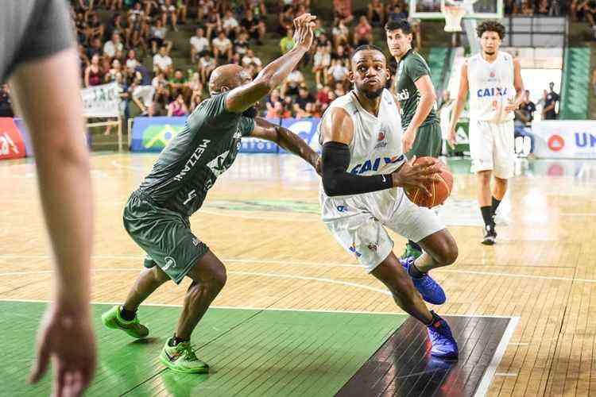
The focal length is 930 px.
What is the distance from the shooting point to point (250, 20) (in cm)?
2812

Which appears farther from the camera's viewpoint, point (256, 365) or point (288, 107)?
point (288, 107)

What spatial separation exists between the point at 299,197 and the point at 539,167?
635 centimetres

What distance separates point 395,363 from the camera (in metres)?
5.19

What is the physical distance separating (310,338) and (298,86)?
18.6 m

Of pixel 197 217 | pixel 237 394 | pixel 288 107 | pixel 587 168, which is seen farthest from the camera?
pixel 288 107

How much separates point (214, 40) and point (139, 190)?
2165 centimetres

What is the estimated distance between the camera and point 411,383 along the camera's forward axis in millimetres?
4844

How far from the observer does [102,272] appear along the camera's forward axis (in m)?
8.04

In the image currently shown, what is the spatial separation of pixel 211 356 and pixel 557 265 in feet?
12.9

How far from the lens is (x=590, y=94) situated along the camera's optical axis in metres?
25.7

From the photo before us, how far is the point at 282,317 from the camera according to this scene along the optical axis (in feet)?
20.7

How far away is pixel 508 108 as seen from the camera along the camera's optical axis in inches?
373

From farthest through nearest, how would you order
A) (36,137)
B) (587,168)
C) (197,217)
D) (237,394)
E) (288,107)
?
(288,107), (587,168), (197,217), (237,394), (36,137)

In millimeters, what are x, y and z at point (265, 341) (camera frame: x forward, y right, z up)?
(5730, -204, -881)

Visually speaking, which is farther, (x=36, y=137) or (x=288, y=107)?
(x=288, y=107)

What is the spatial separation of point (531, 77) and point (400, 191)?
76.6 feet

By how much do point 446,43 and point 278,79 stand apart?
23.7 m

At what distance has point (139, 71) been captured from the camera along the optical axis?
2483 centimetres

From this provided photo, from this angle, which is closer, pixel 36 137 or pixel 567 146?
pixel 36 137

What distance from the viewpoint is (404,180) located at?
480cm

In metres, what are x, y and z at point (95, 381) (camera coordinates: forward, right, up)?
(4.89, -1.07, -0.97)

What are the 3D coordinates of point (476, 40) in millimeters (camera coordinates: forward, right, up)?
(20297, 3901, 3449)
